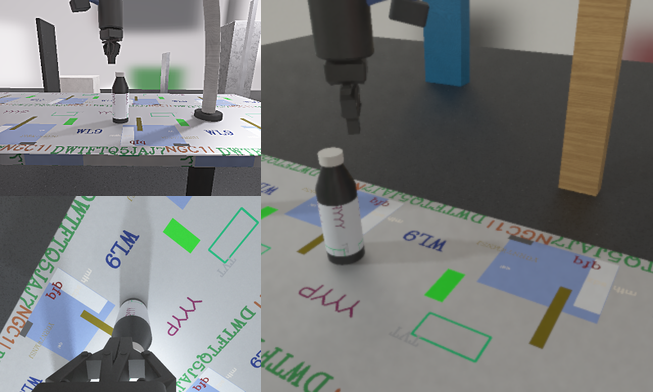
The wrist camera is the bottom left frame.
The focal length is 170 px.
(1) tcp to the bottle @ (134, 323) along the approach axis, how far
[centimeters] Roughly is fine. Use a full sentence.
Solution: Along the tool axis, the bottle @ (134, 323) sits beyond the tool tip by 6 cm.
